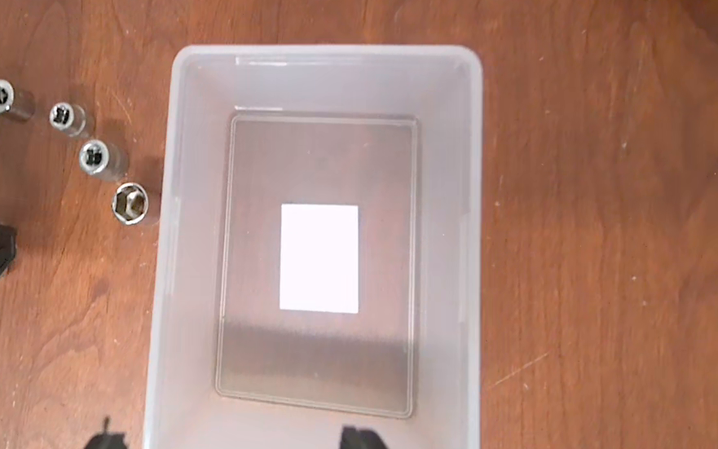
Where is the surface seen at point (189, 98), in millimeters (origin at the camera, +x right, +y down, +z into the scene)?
(-65, -45, 198)

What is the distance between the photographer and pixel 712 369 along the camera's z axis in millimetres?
274

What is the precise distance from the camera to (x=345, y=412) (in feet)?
0.851

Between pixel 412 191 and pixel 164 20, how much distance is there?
0.149m

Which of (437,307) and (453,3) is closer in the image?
(437,307)

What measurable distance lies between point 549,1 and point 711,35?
2.69 inches

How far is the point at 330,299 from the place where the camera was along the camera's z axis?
261mm

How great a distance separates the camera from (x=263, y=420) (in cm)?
24.5

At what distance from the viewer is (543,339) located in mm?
269

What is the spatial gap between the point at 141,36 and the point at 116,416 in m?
0.177

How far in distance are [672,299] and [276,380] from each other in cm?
17.2

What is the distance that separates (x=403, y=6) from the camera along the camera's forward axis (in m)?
0.270

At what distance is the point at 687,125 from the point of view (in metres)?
0.276

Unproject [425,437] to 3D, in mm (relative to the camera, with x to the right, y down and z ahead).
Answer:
(23, 79, 248)

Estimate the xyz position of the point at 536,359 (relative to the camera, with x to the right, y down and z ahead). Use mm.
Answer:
(72, 52, 268)

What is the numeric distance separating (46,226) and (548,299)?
239 mm

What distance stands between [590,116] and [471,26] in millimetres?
65

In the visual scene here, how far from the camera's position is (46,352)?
0.830 ft

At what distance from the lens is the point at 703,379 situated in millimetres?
273
